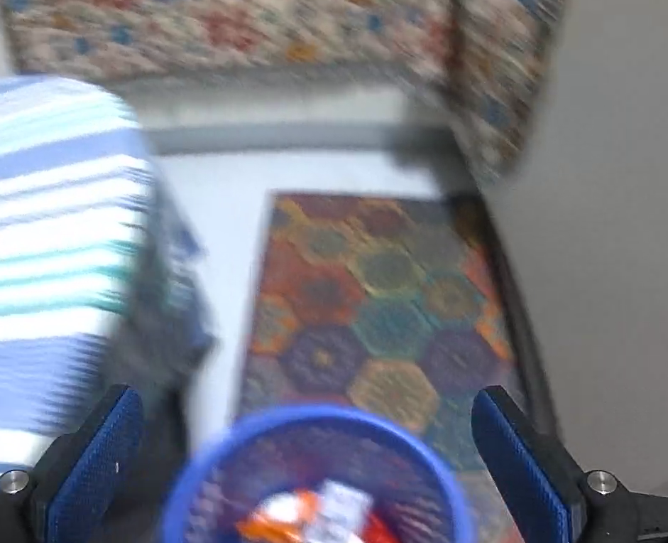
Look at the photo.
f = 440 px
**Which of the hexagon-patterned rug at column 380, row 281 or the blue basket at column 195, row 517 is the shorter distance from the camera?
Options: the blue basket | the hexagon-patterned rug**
the blue basket

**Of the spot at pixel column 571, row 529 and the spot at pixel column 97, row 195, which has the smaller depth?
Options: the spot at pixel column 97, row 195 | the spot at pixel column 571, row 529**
the spot at pixel column 571, row 529

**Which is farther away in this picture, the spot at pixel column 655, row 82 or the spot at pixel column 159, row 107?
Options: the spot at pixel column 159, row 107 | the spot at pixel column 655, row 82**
the spot at pixel column 159, row 107

